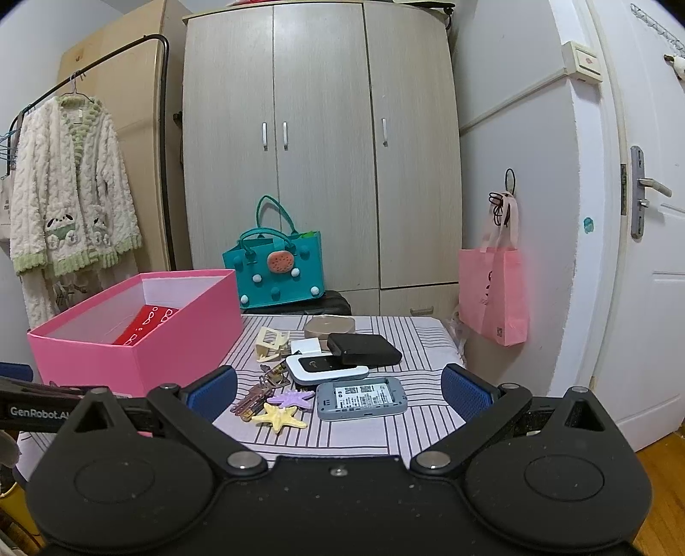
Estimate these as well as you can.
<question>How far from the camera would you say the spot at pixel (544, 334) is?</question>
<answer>698 mm</answer>
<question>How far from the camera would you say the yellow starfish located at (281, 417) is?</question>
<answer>309 mm</answer>
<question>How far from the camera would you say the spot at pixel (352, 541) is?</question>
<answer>38 mm</answer>
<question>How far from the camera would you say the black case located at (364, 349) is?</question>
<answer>410 mm</answer>
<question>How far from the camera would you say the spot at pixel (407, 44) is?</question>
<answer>937 mm</answer>
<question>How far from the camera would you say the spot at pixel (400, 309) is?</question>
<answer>1277 mm</answer>
